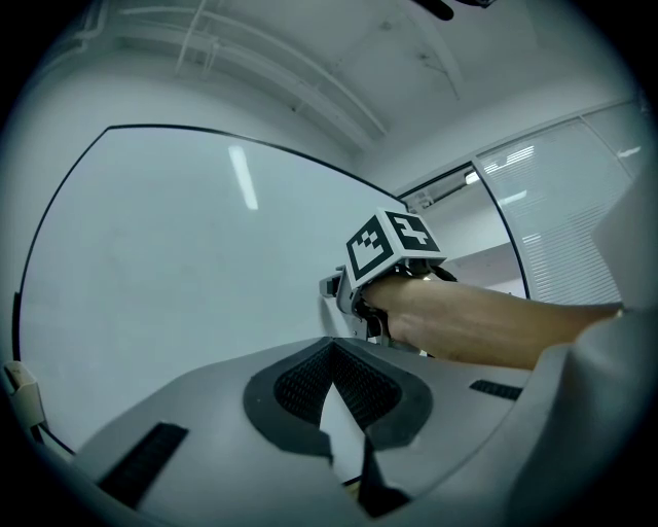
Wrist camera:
**Who is nearer to the camera, point (249, 351) or point (468, 292)?**
point (468, 292)

**Along the viewing direction, how far away is point (382, 255)?**
roughly 13.6 centimetres

**Distance of point (211, 145) from the lens?**
roughly 28.6 centimetres

**Of the two, point (250, 307) and point (446, 226), which one is farther back?**
point (446, 226)

**Depth of point (440, 146) from the viewer?**
roughly 115.3 centimetres

**How much distance lies between point (446, 226) and point (468, 292), point to point?**
roughly 321.9 centimetres

**Compute the norm of the vector from point (249, 351) to point (250, 307).**
roughly 7.4 centimetres

